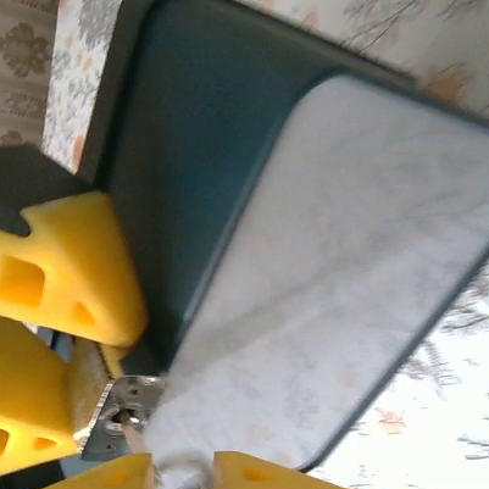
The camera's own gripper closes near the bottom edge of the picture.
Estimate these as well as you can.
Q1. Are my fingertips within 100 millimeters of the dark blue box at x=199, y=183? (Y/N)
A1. Y

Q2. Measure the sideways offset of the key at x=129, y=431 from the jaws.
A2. Best guess: 1.2 centimeters left.

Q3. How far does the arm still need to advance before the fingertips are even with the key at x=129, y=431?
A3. 1.7 centimeters more.

